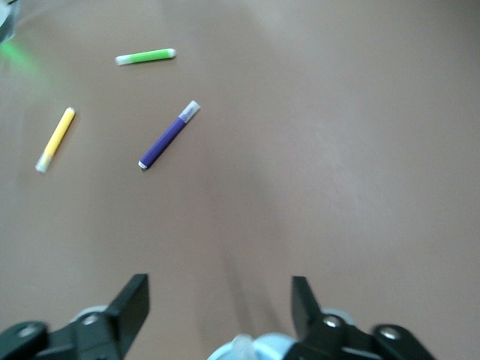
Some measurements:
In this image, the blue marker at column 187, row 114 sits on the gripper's left.
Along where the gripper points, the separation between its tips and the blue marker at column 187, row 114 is twelve inches.
